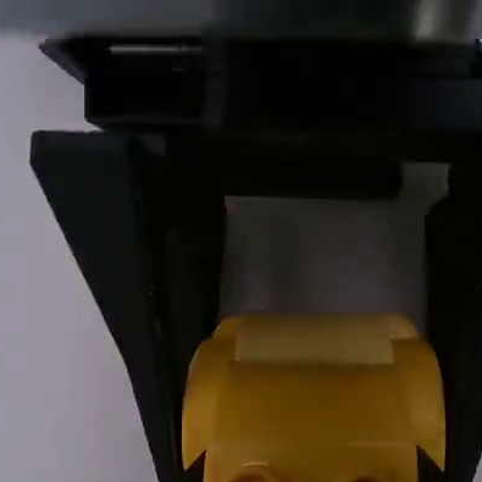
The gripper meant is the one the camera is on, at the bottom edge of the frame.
> What horizontal-and-vertical displacement aligns the gripper with the yellow block located at (311, 409)? Reply in plain English.
You'd go 0.0 cm to the left and 2.1 cm up.
> Compute the depth of the yellow block located at (311, 409) in camera coordinates. Reply in plain English.
I'd estimate 7.9 cm.
